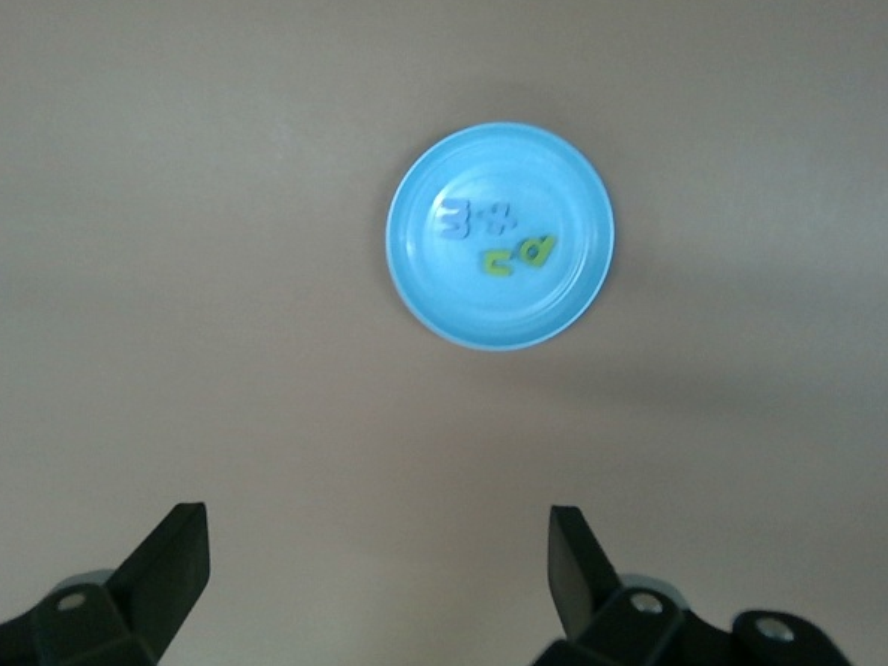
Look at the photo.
Operator: Does the blue plate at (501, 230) lie on the left-hand or right-hand side of the gripper?
Robot: right
Operator: How far above or below the gripper's pointing line does the blue plate sit in the in-hand camera?
Robot: 0.111 m up
Operator: From the tips of the fingers, how far forward along the approach axis is the blue plate?
Robot: roughly 0.376 m
